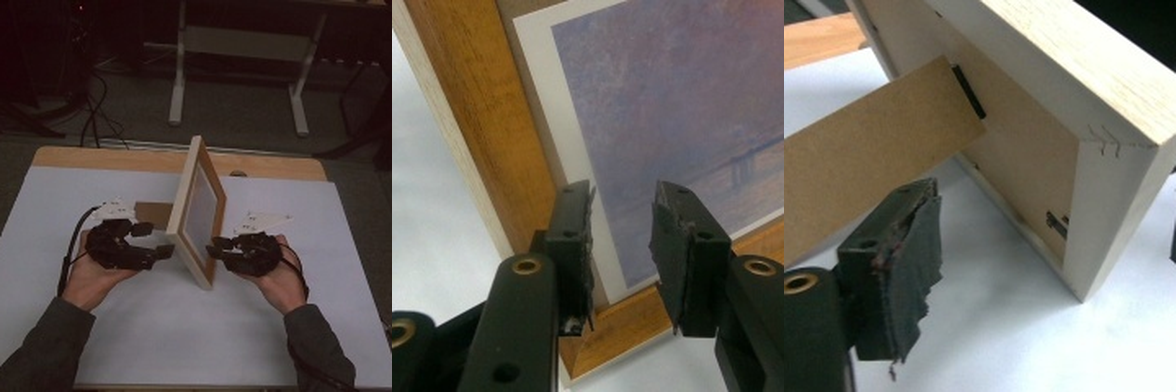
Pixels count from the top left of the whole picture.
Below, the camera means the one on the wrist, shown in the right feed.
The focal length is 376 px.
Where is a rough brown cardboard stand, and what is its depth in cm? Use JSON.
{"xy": [803, 189], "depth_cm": 18.3}
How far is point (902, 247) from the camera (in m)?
0.076
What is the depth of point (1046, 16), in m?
0.097
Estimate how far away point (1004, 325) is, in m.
0.234
